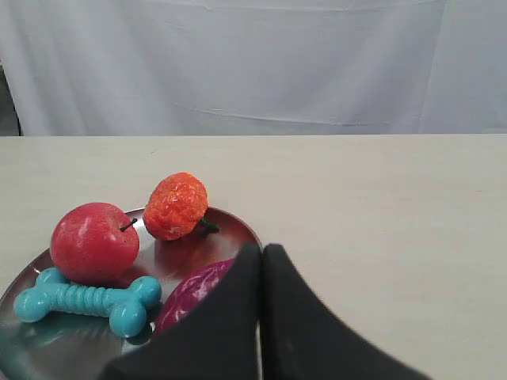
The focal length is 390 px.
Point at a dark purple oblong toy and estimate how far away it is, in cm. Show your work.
Pixel: (194, 289)
Endpoints: (156, 326), (221, 261)
Apparent span = √((221 - 156)² + (326 - 261)²) = 92 px
Real span ≈ 8.2 cm
Distance from the camera = focal length × real span / apparent span = 390 × 8.2 / 92 = 34.8 cm
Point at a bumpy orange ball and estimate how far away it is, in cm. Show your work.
Pixel: (176, 206)
Endpoints: (155, 238), (196, 177)
Apparent span = √((196 - 155)² + (238 - 177)²) = 73 px
Real span ≈ 8.2 cm
Distance from the camera = focal length × real span / apparent span = 390 × 8.2 / 73 = 43.8 cm
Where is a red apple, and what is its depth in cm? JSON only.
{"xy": [93, 241], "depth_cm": 37.6}
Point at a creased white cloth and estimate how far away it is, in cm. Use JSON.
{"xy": [253, 64], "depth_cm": 94.5}
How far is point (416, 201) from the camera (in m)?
0.482
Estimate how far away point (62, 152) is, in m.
0.747
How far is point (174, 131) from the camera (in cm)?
105.2
